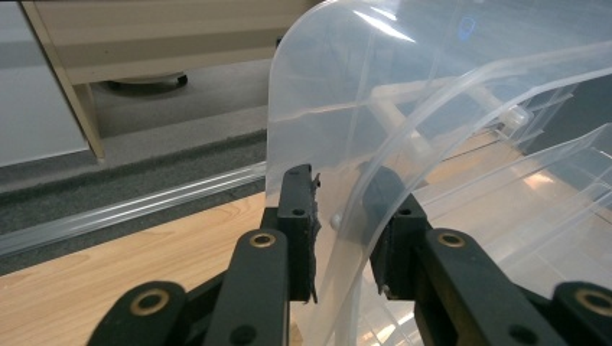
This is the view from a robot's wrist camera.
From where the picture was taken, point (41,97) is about 98.2 centimeters away.
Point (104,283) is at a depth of 31.0 centimeters.
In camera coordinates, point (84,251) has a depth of 33.1 centimeters.
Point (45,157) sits 110.4 centimeters from the camera.
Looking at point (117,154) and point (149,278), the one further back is point (117,154).
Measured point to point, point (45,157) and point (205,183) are 56.0 centimeters apart.
